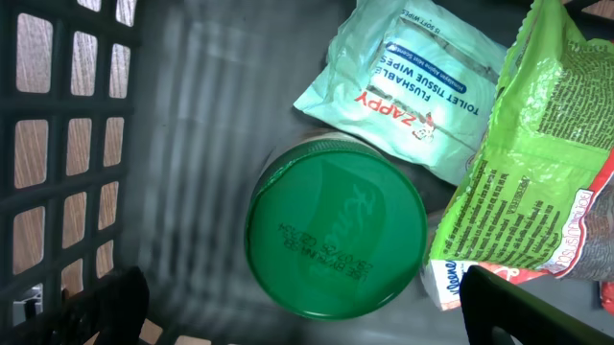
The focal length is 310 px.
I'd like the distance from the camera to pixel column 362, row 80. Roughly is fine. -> I'd say 15 cm.
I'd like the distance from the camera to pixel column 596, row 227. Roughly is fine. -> I'd say 16 cm.
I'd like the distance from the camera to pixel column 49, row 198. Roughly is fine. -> I'd say 13 cm.
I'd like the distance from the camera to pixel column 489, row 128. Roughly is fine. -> I'd say 14 cm.
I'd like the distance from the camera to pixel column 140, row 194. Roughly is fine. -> I'd say 19 cm.
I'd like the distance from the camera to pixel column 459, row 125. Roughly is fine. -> I'd say 16 cm.
